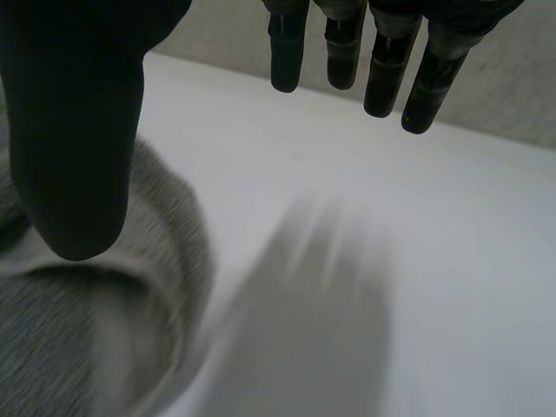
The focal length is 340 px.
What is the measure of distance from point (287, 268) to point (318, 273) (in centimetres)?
3.1

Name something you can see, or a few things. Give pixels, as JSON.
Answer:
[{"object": "towel", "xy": [69, 330]}]

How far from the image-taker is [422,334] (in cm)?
29.7

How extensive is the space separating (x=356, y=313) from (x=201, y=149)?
29.7 centimetres

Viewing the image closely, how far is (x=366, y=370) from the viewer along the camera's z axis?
0.269 metres

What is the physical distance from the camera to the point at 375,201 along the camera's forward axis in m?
0.428

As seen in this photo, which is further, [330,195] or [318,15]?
[318,15]

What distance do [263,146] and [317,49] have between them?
28.2 cm

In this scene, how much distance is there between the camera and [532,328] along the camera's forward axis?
1.030 ft

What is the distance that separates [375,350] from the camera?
11.12 inches

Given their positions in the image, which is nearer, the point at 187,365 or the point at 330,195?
the point at 187,365

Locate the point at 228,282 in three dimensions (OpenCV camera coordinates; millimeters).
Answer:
(-42, 71, 315)

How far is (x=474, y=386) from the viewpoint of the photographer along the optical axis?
268 mm

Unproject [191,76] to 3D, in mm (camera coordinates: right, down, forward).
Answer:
(-162, -250, 663)

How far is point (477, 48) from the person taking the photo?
0.568 meters

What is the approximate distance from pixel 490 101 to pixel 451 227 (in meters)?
0.329

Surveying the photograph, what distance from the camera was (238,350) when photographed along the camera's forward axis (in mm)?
270

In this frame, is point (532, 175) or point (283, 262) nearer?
point (283, 262)
